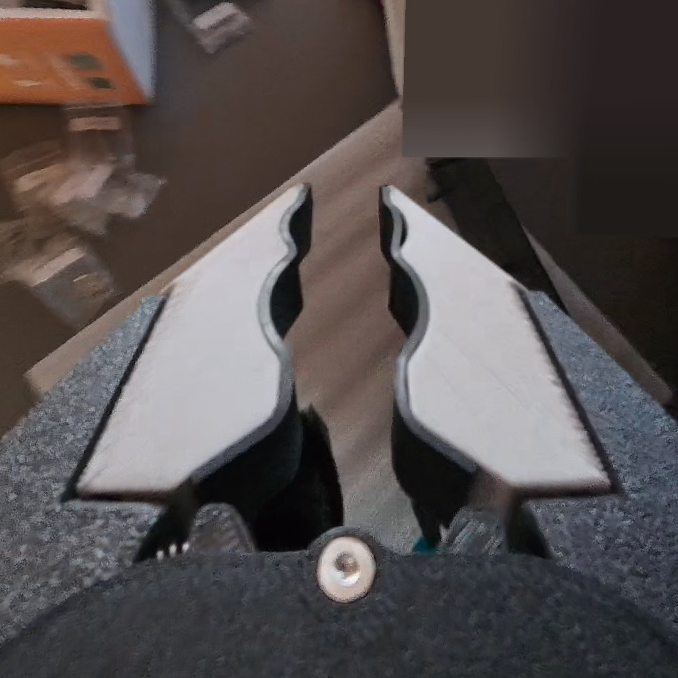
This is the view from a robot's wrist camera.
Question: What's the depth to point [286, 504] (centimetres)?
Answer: About 33 cm

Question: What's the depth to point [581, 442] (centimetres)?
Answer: About 7 cm

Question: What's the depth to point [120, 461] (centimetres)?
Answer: About 7 cm

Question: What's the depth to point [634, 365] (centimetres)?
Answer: About 35 cm

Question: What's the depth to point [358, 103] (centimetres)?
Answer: About 35 cm

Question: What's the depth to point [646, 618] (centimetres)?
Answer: About 5 cm

